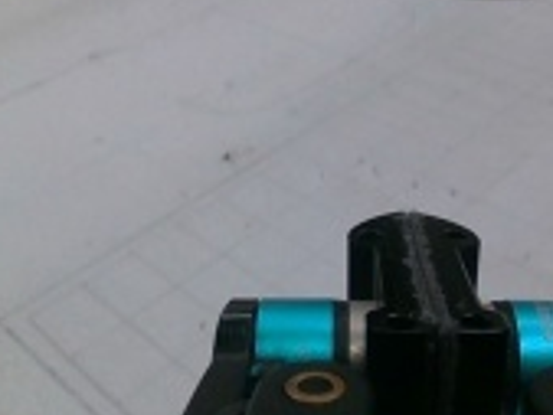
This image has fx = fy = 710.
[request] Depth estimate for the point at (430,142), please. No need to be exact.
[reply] 28 centimeters.
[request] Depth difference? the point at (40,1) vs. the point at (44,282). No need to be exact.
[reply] 19 centimeters.
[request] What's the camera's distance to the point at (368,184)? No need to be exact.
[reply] 26 centimeters.
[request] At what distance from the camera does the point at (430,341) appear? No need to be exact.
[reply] 7 centimeters.
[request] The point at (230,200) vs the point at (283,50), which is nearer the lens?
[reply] The point at (230,200).
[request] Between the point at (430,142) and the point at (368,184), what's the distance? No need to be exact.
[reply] 4 centimeters.
